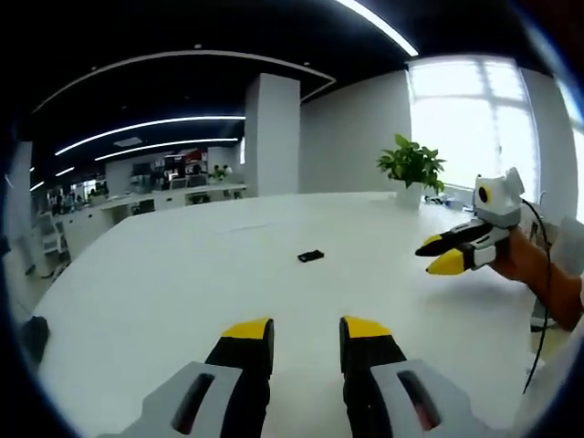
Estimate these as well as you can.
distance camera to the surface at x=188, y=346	11.1 cm
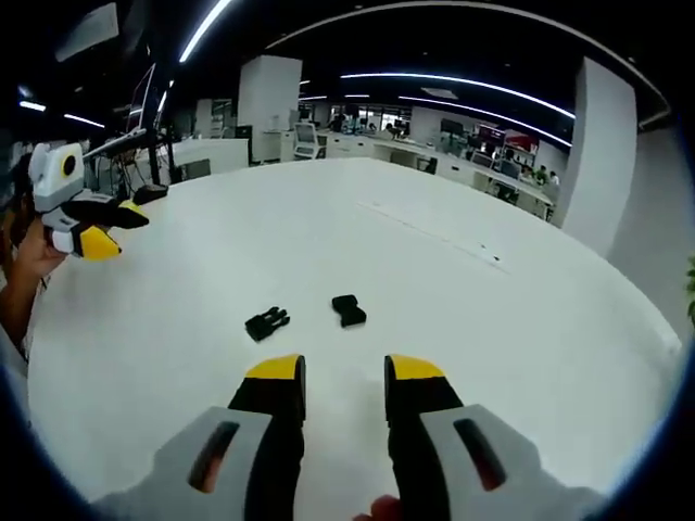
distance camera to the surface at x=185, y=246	23.4 cm
